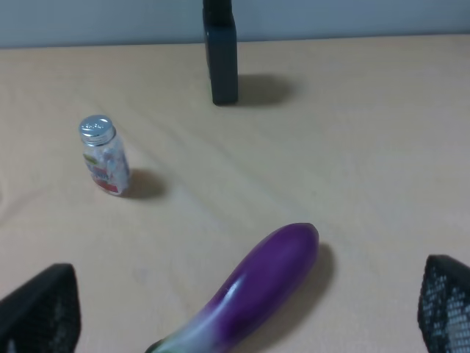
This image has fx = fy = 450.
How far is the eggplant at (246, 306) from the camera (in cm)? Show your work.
True size ≈ 4.4 cm
Opposite edges: (224, 283), (261, 323)
Size in the image = sqrt((261 - 224)^2 + (323 - 283)^2) = 54 px
Distance = focal length * true size / size in the image = 450 * 4.4 / 54 = 36.7 cm
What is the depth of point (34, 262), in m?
0.435
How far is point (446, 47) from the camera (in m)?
0.684
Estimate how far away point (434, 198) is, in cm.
48.8
